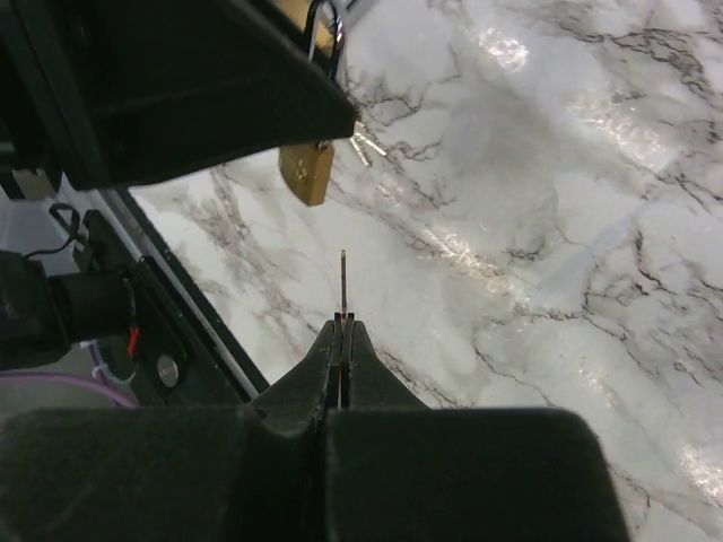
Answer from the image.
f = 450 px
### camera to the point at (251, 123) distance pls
roughly 5.3in

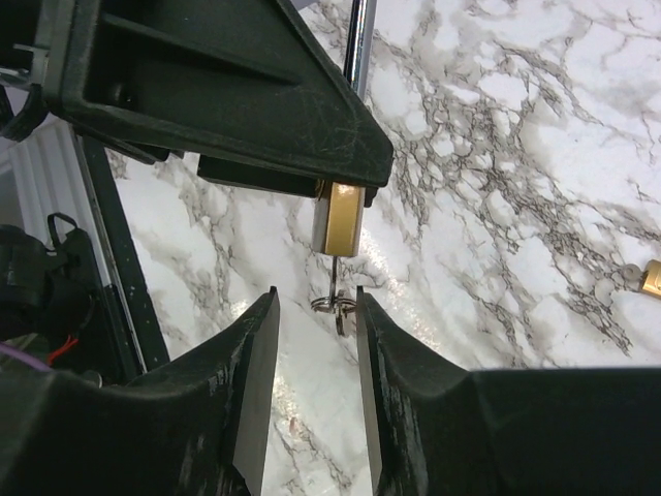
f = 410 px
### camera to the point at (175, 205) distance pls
roughly 18.9in

